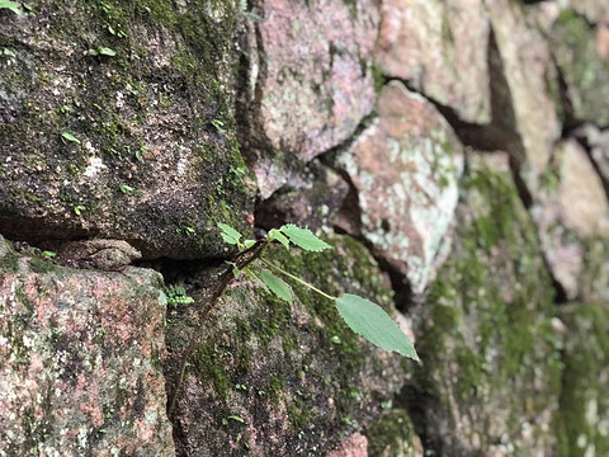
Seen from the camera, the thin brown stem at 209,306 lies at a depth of 72.8 cm.
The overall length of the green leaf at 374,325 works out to 6.9 cm.
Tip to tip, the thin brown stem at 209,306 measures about 14.2 cm.
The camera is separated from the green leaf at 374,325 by 68.7 cm.
